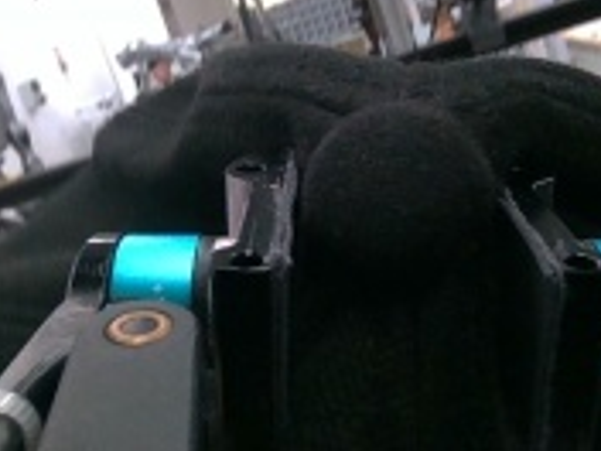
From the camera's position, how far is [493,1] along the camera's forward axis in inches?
36.71

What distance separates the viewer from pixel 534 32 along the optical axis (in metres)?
0.96

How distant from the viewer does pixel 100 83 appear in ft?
19.14

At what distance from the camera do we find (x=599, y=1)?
0.94m

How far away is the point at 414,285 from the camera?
8.8cm

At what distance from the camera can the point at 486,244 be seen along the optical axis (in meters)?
0.09

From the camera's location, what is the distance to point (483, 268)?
9.1 centimetres
